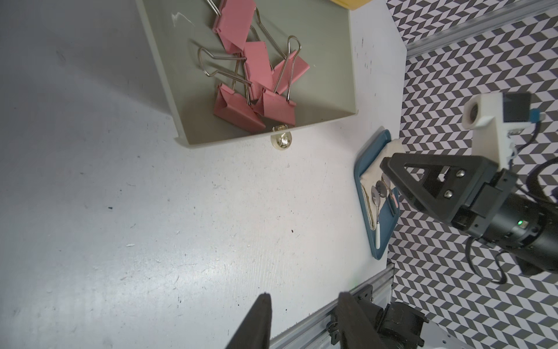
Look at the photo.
1. Should the TCP slide left or right to align with the pink binder clip at (233, 109)? Reply in plain English.
Left, judging by the image.
2. From the wrist camera's point of view, how high or low is the pink binder clip at (233, 109) relative to the gripper's aim? Round it. Reply in plain English.
That's 0.06 meters up, gripper frame.
3. Along the direction of approach, how far does the pink binder clip at (233, 109) lie ahead of the tips? Round it. Reply in plain English.
0.14 meters from the fingertips.
